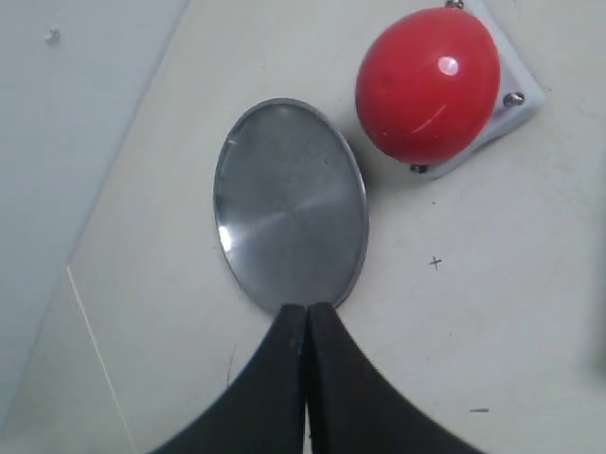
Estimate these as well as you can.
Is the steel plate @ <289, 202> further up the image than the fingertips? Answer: Yes
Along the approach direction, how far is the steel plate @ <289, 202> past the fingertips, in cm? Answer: 31.1
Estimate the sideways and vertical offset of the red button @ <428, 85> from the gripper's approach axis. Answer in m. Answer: right by 0.067, up by 0.049
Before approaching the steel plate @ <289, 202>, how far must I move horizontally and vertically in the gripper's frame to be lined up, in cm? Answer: left by 1.0, down by 7.3
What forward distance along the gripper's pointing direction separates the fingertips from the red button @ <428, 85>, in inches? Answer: 6.0
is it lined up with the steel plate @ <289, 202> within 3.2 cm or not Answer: No
